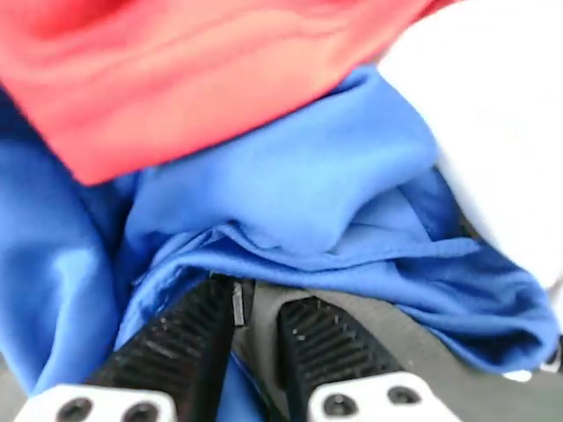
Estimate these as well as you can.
The real-world distance between point 420,393 and point 151,402 is approximately 5 cm.
The real-world distance between point 311,309 and point 161,389 is approximately 4 cm.
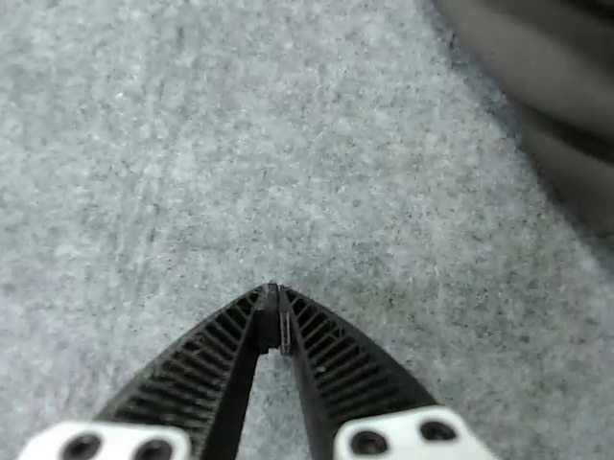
The real-world distance between point 396,387 and point 462,406 is approximately 6 cm.
The real-world distance between point 426,180 and point 237,245 is approximately 6 cm.
